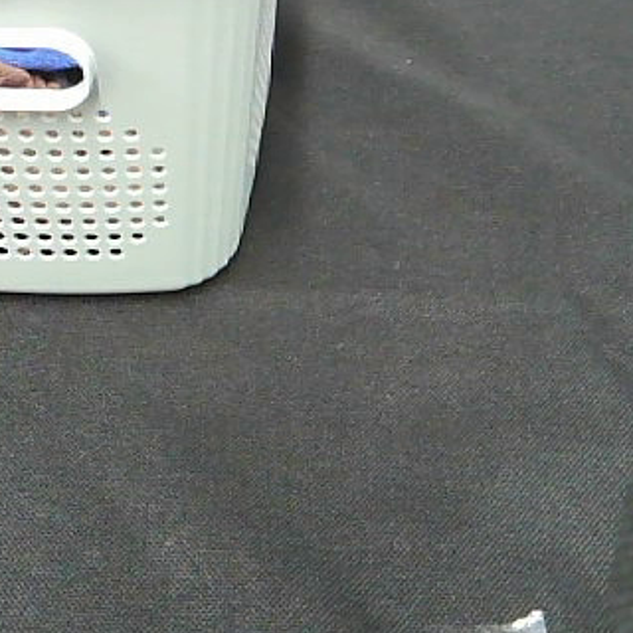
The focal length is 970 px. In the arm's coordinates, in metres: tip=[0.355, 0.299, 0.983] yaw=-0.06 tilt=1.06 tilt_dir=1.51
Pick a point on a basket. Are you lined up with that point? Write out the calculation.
Basket: pixel (2, 186)
Where the gripper would land if lowered straight down: below the picture
Error right in the picture ≈ -0.091 m
Error up in the picture ≈ 0.234 m
Picture right, in the arm's axes = (cos(yaw), sin(yaw)) = (cos(-0.06), sin(-0.06)) = (0.998, -0.060)
Picture up, in the arm's axes = (-sin(yaw), cos(yaw)) = (0.060, 0.998)
Move = error right × picture right + error up × picture up = -0.091 × (0.998, -0.060) + 0.234 × (0.060, 0.998) = (-0.077, 0.239) m
Goal = tip + move = (0.355, 0.299) + (-0.077, 0.239) = (0.278, 0.538) m
Length of the move = √((-0.077)² + 0.239²) = 0.251 m
Lined up (within 0.02 m)? 0.251 ≥ 0.02, so no
